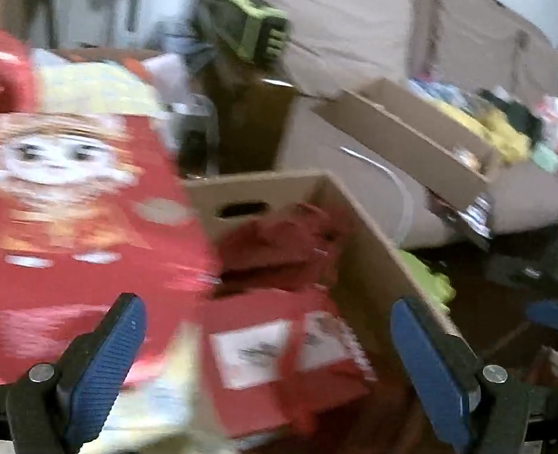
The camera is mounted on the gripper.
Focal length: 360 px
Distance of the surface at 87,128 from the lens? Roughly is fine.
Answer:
21 centimetres
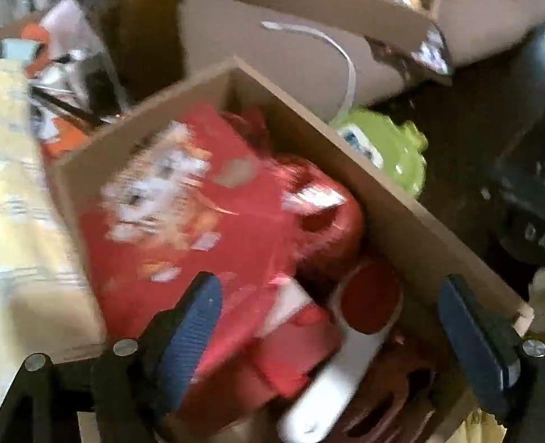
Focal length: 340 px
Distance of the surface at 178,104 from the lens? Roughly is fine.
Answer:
35 centimetres
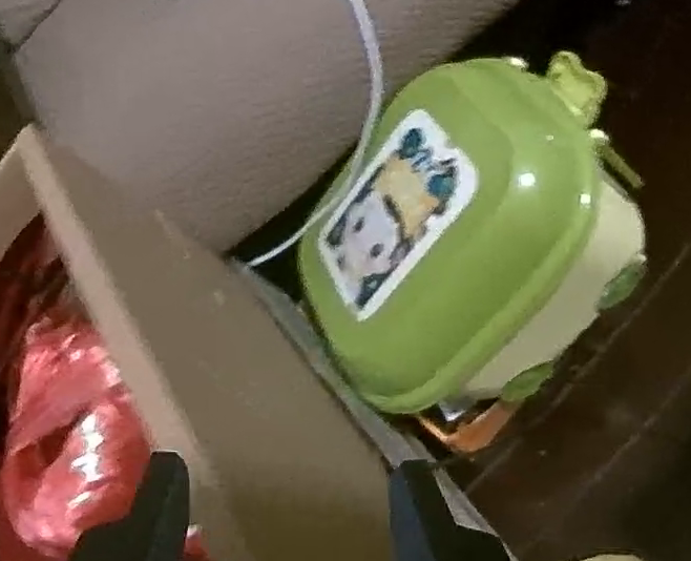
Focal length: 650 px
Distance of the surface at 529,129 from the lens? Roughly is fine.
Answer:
41 centimetres
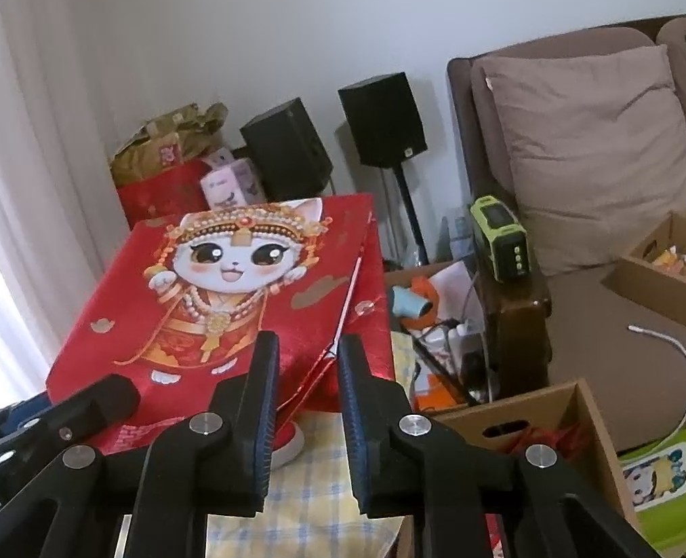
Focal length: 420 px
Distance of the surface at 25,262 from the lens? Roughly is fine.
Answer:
67 centimetres
